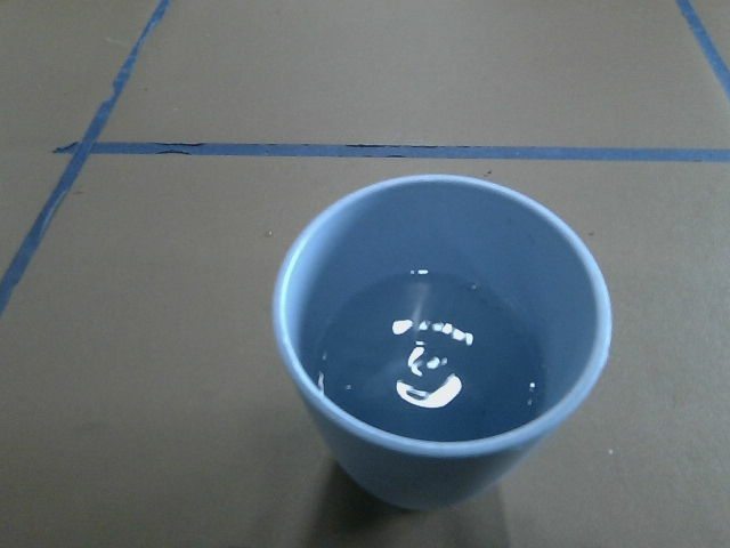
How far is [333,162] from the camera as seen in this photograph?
30.8cm

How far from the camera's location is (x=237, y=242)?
0.28 metres

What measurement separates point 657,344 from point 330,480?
15.4 cm

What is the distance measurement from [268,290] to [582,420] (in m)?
0.15

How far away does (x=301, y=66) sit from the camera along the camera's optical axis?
366mm

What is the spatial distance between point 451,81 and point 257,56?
139 mm

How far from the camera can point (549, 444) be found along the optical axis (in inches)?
8.26

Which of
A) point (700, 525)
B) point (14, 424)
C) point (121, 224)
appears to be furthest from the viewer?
point (121, 224)

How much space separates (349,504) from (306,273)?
100 millimetres

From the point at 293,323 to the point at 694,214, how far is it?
0.24 meters

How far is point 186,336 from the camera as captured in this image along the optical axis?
0.24 m

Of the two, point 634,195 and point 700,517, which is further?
point 634,195

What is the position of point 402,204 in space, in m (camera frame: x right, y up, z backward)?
(0.010, 0.020, -0.155)

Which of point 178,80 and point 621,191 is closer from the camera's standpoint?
point 621,191

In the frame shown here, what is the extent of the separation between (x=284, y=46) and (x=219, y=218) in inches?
6.59

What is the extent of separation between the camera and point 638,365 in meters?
0.23

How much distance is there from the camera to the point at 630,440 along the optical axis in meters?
0.21

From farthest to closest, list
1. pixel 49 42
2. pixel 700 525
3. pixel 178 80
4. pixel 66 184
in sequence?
pixel 49 42, pixel 178 80, pixel 66 184, pixel 700 525

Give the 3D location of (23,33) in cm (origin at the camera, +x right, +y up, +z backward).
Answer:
(-26.5, 18.4, -40.5)

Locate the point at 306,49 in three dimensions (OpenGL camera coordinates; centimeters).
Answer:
(-4.3, 16.0, -37.8)

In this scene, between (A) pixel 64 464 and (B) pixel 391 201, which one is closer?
(B) pixel 391 201

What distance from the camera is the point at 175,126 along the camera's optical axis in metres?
0.33

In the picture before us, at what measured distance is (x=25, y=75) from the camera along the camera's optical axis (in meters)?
0.37
